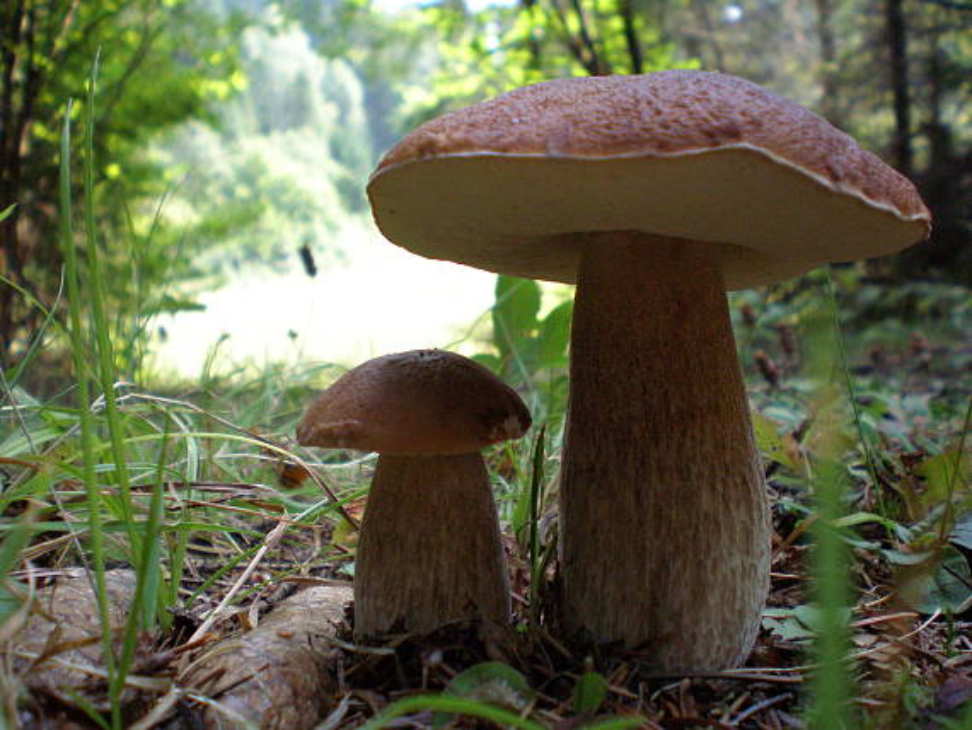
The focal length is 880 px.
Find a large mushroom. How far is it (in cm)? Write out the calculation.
Location: (650, 311)
Edge pixels: (619, 81), (696, 669)
Apparent size = sqrt((696 - 619)^2 + (669 - 81)^2) = 593 px
Real size: about 13.8 cm
Distance = focal length * real size / apparent size = 880 * 13.8 / 593 = 20.5 cm
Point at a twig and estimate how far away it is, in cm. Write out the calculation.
Location: (239, 582)
Edge pixels: (191, 642), (285, 522)
Apparent size = sqrt((285 - 191)^2 + (642 - 522)^2) = 152 px
Real size: about 3.9 cm
Distance = focal length * real size / apparent size = 880 * 3.9 / 152 = 22.6 cm
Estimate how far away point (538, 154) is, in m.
0.159
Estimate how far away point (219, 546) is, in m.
0.280
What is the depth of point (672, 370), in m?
0.212
